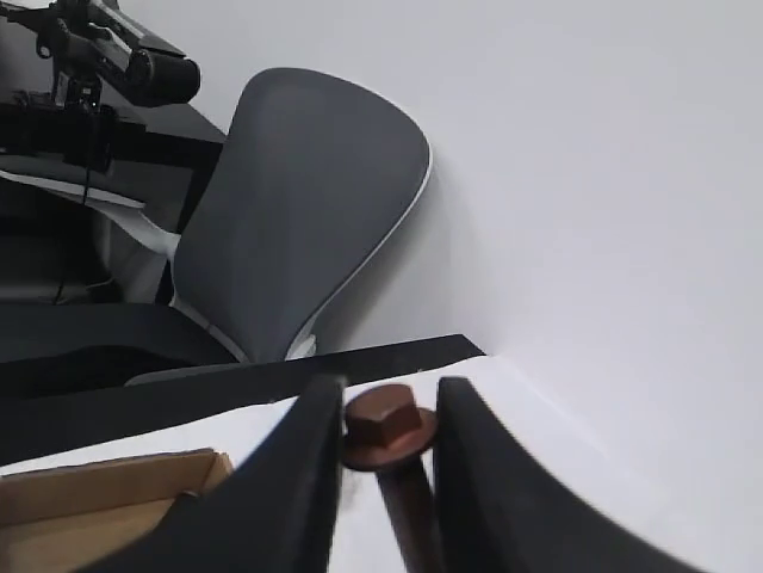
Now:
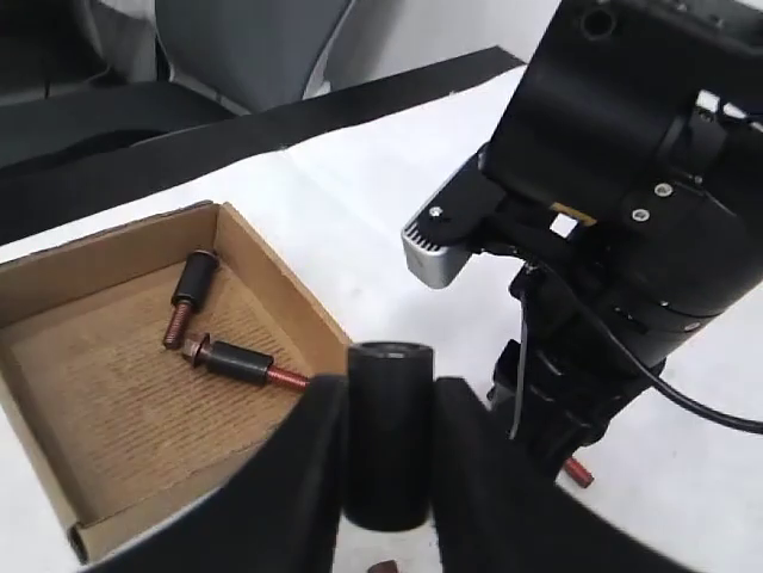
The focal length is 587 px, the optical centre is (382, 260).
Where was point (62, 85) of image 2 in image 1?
[61, 287]
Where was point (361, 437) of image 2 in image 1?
moved
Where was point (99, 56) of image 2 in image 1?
[105, 268]
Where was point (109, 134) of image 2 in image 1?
[103, 347]
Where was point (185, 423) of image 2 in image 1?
out of view
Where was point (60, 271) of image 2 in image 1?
[72, 491]
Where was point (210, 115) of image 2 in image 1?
[198, 343]
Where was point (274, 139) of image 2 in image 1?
[268, 392]
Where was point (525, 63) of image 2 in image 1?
[482, 353]
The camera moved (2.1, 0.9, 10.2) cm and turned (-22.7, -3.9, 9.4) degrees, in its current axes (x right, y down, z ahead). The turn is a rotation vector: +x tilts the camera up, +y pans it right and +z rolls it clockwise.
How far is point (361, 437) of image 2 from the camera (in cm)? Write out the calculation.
In image 1: it moved, so can't triangulate
Estimated depth ≈ 10.8 cm
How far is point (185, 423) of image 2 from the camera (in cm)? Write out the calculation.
In image 1: out of view, so can't triangulate
Estimated depth ≈ 31.6 cm
